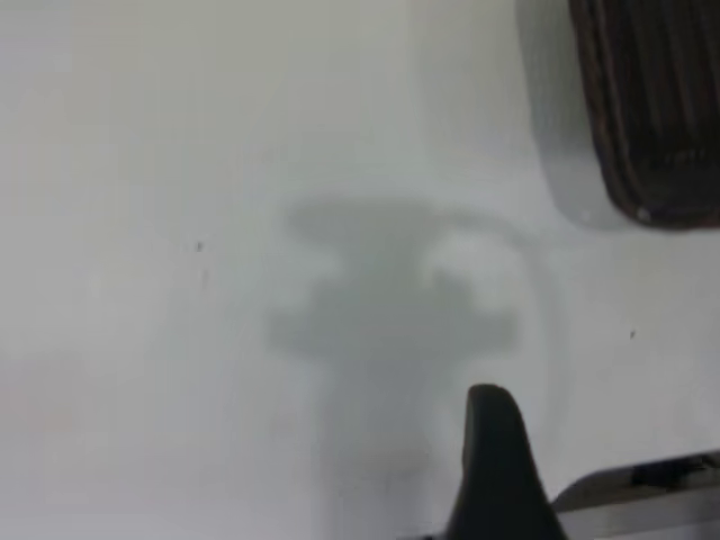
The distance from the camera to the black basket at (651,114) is 0.444 m.
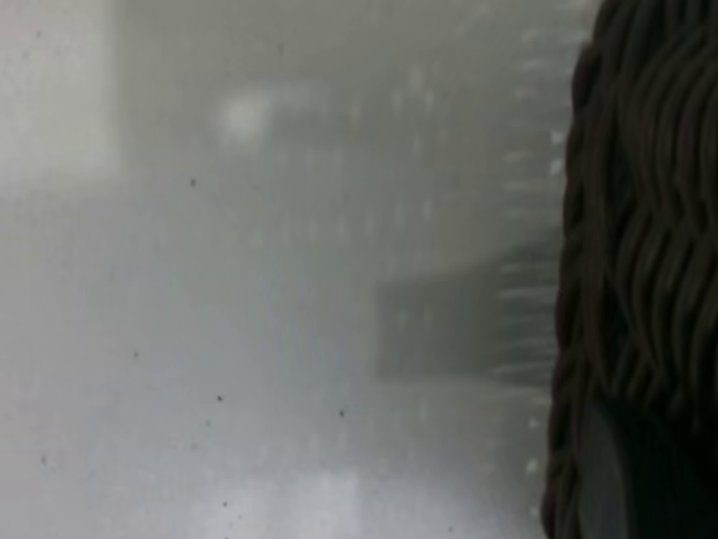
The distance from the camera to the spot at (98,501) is 0.168 m.
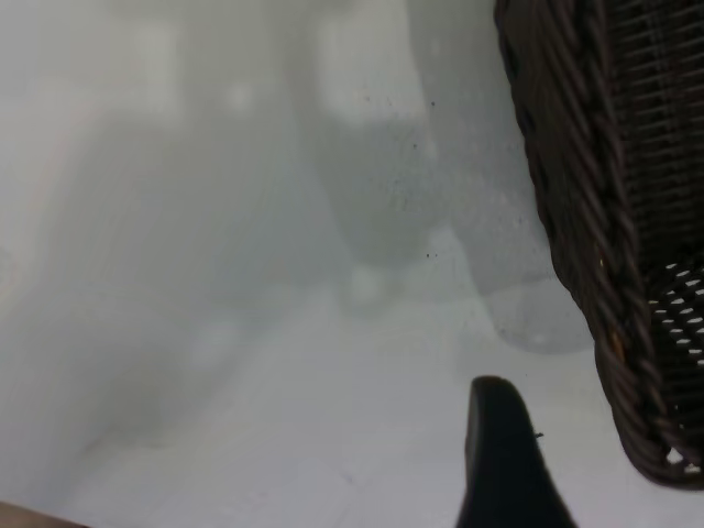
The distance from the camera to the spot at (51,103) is 0.243 m.
